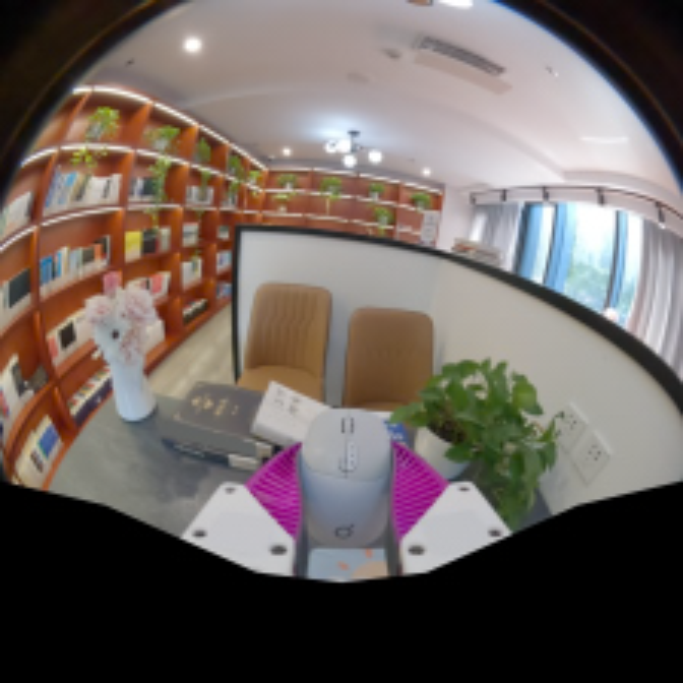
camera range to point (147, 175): 1.36 metres
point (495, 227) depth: 3.33 metres
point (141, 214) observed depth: 1.52 metres
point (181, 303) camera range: 2.24 metres
